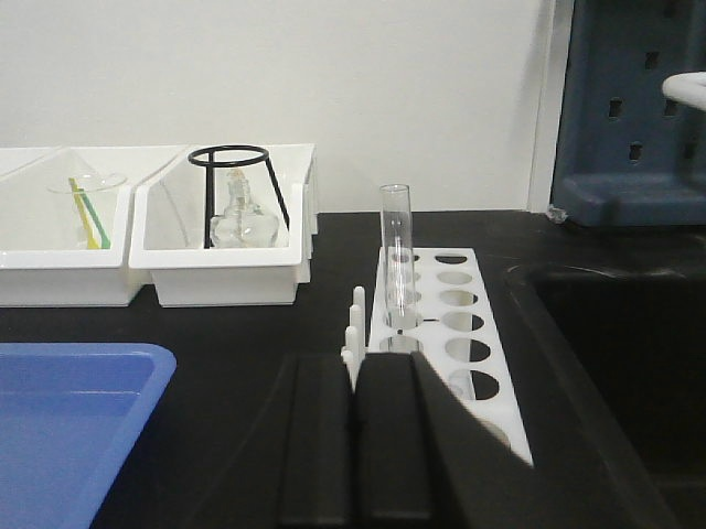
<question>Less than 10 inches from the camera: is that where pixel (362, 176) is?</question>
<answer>nope</answer>
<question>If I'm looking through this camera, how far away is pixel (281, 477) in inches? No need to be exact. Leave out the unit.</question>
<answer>3</answer>
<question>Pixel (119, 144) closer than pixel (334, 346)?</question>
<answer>nope</answer>
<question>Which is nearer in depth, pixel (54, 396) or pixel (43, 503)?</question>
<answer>pixel (43, 503)</answer>
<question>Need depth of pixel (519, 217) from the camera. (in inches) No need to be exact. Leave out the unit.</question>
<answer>29</answer>
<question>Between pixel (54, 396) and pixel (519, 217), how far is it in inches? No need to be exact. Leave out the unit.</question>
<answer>22</answer>
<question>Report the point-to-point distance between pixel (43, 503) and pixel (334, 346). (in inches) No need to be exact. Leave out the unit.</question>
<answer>9</answer>
